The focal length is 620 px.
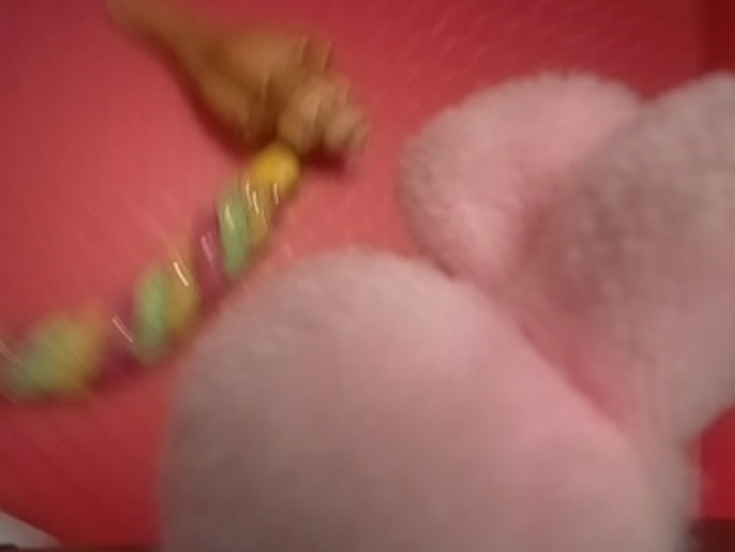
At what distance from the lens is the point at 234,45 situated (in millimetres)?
163

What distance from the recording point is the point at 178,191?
179 millimetres

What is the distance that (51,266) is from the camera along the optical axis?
0.552ft

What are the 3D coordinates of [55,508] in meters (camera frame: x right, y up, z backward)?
(-0.086, -0.063, -0.160)

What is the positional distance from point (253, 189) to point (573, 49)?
12.3cm

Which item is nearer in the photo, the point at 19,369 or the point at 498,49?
the point at 19,369

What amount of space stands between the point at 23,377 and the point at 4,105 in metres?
0.076

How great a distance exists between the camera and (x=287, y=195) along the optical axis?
0.596 ft

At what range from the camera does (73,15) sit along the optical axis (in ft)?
0.585

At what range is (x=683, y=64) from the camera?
0.228 metres

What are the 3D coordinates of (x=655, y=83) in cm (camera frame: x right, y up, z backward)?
(10.2, 6.9, -22.4)

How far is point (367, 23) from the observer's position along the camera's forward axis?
7.87 inches

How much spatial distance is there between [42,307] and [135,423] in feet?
0.133

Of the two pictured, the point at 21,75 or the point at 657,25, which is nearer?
the point at 21,75

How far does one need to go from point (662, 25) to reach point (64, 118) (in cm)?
20.4

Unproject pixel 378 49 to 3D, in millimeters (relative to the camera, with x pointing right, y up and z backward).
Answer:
(3, 71, -200)

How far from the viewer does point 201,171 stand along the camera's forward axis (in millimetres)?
181

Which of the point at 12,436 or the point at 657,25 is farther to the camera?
the point at 657,25

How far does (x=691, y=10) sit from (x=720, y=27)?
0.013 m

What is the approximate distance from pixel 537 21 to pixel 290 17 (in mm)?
84

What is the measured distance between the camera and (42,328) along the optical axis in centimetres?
15.5
